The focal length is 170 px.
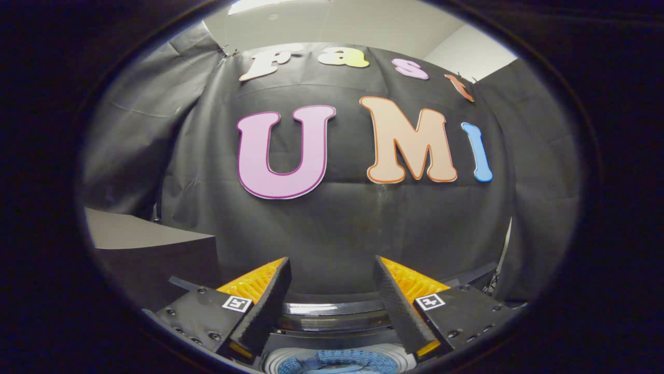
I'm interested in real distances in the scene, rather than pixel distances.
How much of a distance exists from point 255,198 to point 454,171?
610mm

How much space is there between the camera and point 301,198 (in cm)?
42.7

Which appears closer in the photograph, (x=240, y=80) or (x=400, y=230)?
(x=400, y=230)

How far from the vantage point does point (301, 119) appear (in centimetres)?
43.8

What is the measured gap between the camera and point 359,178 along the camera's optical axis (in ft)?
1.42

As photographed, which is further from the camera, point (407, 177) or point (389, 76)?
point (389, 76)

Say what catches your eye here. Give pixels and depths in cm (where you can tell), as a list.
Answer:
- blue cloth (342,359)
- washing machine (337,317)
- black cloth wall (332,228): 42.1 cm

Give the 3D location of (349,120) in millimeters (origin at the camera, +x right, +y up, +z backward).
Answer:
(40, 242, -444)

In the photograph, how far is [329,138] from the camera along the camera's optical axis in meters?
0.44

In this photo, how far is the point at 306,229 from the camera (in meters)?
0.42

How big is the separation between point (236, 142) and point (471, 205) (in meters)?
0.81

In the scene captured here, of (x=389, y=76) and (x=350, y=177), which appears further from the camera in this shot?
(x=389, y=76)

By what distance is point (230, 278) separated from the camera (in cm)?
40.1

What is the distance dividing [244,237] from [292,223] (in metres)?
0.16

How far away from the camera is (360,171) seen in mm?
432

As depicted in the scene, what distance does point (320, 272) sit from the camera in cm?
41.0

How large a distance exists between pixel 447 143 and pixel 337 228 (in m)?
0.47

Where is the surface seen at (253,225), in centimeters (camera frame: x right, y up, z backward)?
(-22.3, -10.0, -42.2)
